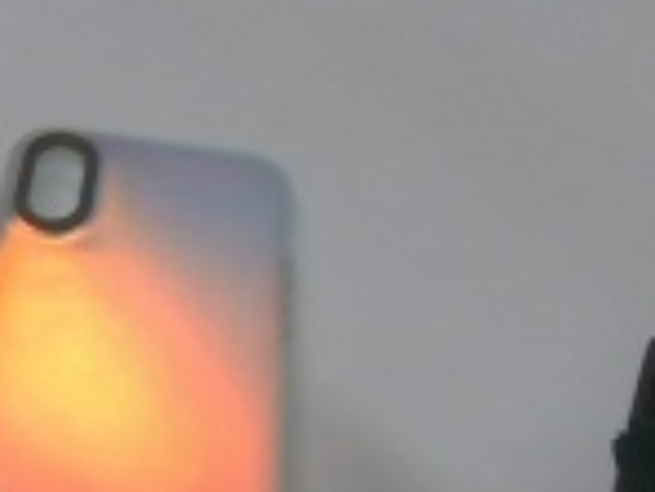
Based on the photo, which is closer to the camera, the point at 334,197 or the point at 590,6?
the point at 334,197

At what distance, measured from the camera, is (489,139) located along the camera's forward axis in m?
0.29

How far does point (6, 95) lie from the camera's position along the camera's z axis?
25.9 centimetres

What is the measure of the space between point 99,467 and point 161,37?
13.8 centimetres

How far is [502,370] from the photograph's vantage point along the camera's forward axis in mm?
249

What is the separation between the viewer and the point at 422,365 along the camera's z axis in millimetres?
243

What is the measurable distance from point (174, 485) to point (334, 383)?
4.8cm

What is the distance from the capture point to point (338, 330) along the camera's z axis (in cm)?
24.3

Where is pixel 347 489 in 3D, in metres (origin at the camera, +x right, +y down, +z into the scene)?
(0.004, 0.055, 0.218)

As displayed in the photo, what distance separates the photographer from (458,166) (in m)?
0.29

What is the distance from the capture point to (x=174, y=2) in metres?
0.30

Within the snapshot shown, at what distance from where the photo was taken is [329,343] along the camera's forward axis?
0.786 feet

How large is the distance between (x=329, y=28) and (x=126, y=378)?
0.457ft

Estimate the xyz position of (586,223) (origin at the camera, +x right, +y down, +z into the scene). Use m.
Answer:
(0.067, -0.005, 0.285)

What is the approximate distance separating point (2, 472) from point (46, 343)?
33 millimetres

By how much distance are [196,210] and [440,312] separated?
6.7 centimetres

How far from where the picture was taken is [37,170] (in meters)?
0.25

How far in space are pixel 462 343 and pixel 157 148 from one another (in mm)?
94

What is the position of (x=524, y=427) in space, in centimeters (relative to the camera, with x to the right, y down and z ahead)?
(4.5, 4.3, 24.1)
